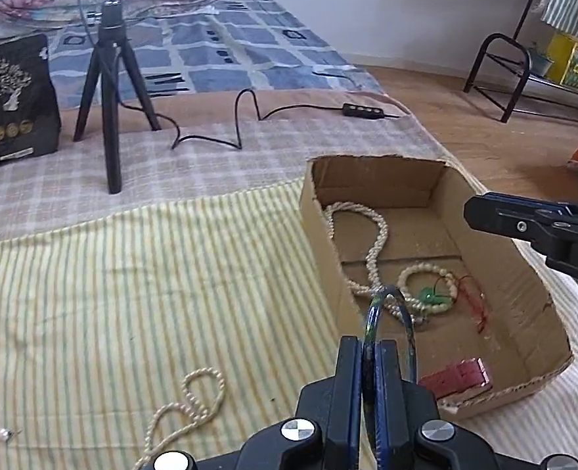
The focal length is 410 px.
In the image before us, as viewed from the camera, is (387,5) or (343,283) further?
(387,5)

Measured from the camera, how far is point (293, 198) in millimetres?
429

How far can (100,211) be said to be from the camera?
37.7 cm

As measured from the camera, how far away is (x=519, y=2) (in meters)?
1.731

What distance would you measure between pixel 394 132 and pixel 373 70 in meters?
1.373

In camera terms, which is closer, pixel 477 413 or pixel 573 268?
pixel 573 268

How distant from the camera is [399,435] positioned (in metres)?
0.071

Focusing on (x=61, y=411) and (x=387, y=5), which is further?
(x=387, y=5)

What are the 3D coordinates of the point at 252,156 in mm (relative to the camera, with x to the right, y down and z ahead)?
(-46, -94, 484)

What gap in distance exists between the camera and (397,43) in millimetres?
1789

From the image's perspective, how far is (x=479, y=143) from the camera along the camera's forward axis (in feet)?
4.632

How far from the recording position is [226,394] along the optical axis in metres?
0.263

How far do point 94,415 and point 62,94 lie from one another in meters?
0.546

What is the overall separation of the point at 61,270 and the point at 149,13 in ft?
3.060

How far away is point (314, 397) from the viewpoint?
0.089 meters

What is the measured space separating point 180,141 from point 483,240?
14.53 inches

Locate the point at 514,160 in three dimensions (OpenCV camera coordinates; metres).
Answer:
(0.853, -0.298, 1.363)

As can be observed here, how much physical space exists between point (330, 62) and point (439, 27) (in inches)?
51.44

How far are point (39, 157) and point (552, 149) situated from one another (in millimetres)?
1900

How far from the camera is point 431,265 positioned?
37.0cm

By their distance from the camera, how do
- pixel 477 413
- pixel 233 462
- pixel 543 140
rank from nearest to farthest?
1. pixel 233 462
2. pixel 477 413
3. pixel 543 140

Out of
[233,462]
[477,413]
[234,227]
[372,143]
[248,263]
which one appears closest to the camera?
[233,462]

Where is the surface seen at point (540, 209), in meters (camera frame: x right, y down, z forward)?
(0.120, -0.013, 0.168)
